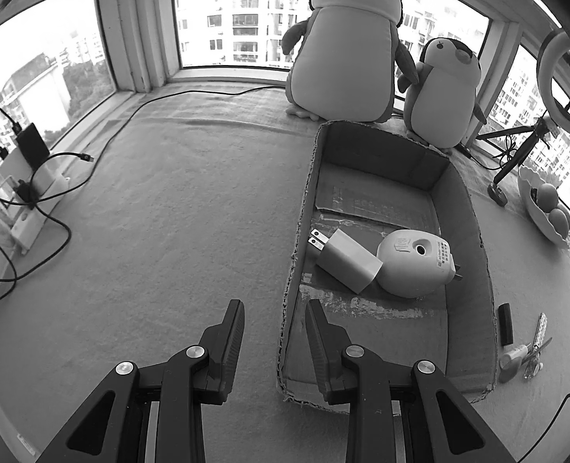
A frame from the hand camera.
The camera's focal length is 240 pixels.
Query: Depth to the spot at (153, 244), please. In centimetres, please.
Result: Along the camera's viewing axis, the spot at (153, 244) is 20.9 cm out.
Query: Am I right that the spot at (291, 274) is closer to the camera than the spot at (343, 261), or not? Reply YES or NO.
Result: YES
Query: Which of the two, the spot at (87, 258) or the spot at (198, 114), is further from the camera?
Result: Of the spot at (87, 258) and the spot at (198, 114), the more remote from the camera is the spot at (198, 114).
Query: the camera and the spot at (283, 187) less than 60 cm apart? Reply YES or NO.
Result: YES
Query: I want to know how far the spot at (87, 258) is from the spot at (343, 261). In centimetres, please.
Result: The direct distance between the spot at (87, 258) and the spot at (343, 261) works out to 25.6 cm.
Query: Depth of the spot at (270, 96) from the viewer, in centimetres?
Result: The range from the camera to the spot at (270, 96) is 39.5 cm.
